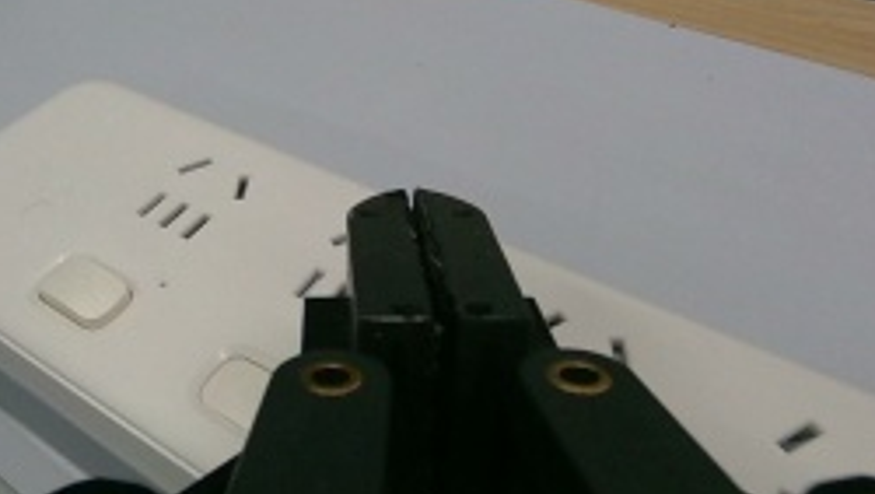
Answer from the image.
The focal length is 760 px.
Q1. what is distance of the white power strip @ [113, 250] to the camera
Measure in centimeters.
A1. The depth is 15.2 cm.

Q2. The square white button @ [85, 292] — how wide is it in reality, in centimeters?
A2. Just about 1.1 cm.

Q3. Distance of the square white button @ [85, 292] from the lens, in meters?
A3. It's about 0.142 m away.

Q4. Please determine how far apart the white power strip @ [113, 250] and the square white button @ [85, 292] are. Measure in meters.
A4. I'd say 0.013 m.

